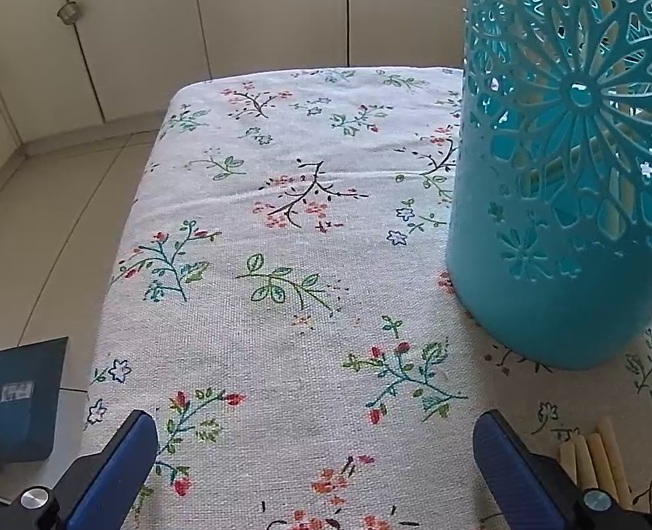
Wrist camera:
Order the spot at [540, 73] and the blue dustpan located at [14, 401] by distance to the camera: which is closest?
It looks like the spot at [540, 73] is nearer.

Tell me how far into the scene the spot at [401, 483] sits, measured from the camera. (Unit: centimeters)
I'd estimate 10.8 cm.

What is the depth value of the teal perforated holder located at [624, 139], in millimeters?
Roughly 68 mm.

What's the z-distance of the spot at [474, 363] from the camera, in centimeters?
About 13.7 cm from the camera.

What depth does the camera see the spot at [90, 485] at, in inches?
Close to 2.7 in.

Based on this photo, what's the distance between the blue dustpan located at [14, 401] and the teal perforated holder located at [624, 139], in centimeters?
Around 80.7 cm, point to point.

